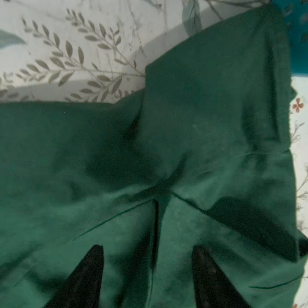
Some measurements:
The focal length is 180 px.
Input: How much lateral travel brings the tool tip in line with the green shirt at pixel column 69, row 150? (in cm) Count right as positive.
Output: -5
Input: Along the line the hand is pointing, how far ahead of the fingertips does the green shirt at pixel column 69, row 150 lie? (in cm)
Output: 4
